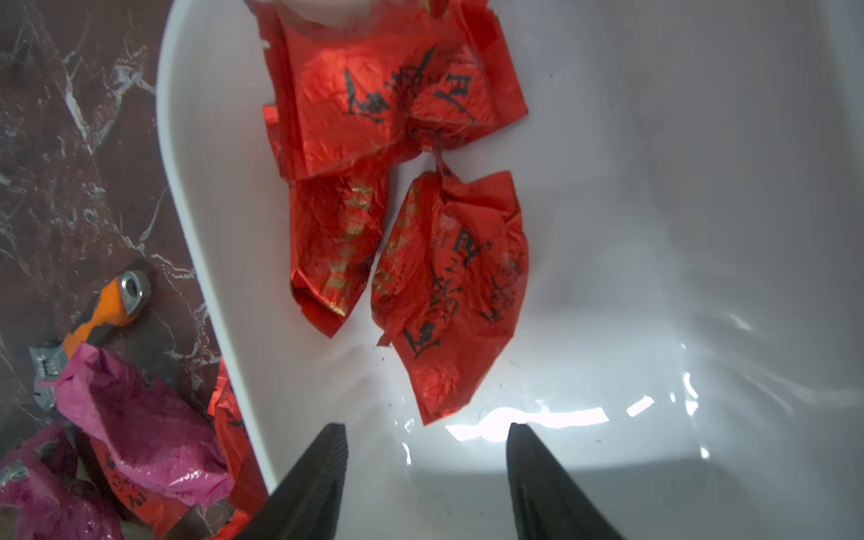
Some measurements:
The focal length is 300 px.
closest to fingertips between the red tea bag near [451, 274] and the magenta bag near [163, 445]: the red tea bag
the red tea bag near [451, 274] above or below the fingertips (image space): above
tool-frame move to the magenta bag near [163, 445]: 158 mm to the left / 84 mm down / 55 mm forward
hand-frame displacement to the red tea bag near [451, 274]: 9 mm to the right / 38 mm up / 31 mm forward
